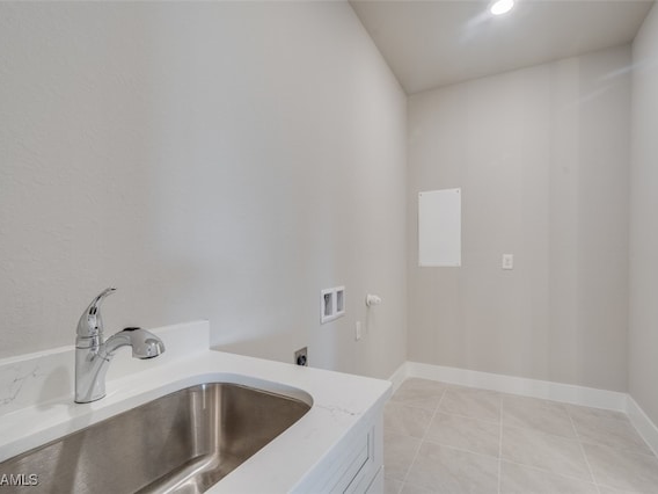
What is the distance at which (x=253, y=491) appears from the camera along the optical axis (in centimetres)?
43

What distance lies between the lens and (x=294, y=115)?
143 centimetres

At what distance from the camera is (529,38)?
86.7 inches

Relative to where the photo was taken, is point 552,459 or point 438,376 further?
point 438,376

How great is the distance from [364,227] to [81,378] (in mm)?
1678

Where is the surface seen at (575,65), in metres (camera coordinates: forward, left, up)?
(2.40, -1.78, 1.31)

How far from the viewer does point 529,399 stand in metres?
2.46

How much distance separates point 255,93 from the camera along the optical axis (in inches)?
47.4

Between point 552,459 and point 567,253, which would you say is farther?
point 567,253

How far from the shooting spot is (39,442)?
55 cm

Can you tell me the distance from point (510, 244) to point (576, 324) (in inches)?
28.1

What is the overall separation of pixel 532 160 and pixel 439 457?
2.14 meters

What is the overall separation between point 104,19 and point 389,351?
2.44 metres

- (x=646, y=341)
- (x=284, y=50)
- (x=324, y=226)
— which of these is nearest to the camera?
(x=284, y=50)

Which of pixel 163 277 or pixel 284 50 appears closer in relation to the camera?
pixel 163 277

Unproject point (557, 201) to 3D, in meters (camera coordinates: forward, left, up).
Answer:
(2.43, -1.68, 0.34)

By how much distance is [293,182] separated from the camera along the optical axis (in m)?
1.41

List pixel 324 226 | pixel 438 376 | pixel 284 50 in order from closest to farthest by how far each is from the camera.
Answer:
pixel 284 50 < pixel 324 226 < pixel 438 376

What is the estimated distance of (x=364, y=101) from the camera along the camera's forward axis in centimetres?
212

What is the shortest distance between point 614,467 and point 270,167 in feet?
7.20

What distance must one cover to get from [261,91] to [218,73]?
0.20 metres

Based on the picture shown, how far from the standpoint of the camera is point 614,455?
1.76 metres

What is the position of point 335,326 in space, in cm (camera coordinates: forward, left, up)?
(176, -3, -42)
